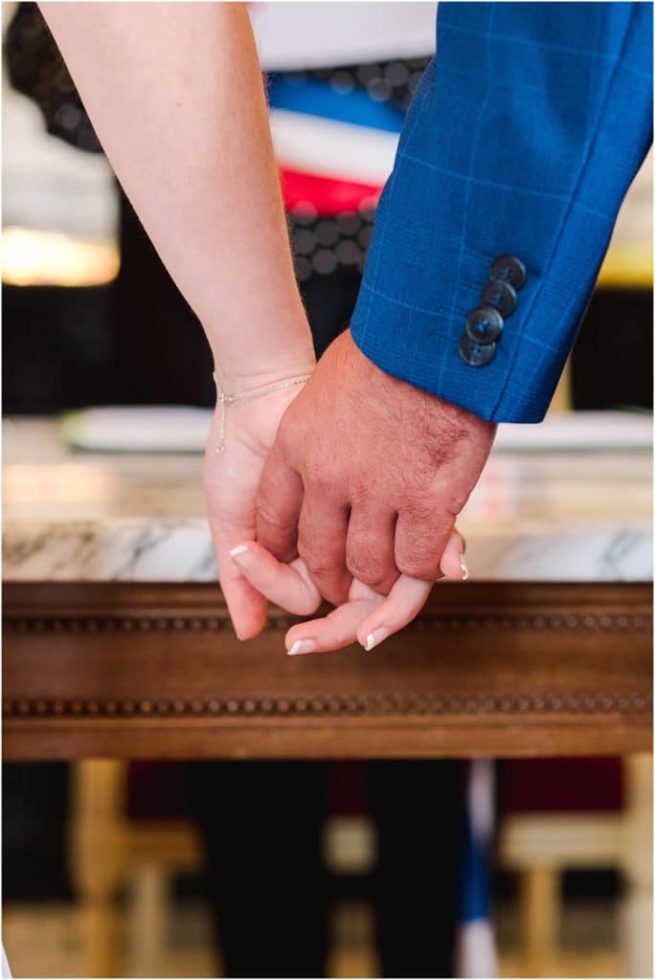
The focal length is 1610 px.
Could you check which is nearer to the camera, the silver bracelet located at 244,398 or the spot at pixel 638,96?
the spot at pixel 638,96

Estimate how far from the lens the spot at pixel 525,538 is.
approx. 99 centimetres

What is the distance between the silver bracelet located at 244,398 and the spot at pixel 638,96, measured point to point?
approx. 28 centimetres

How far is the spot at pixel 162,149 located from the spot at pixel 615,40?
approx. 23 centimetres

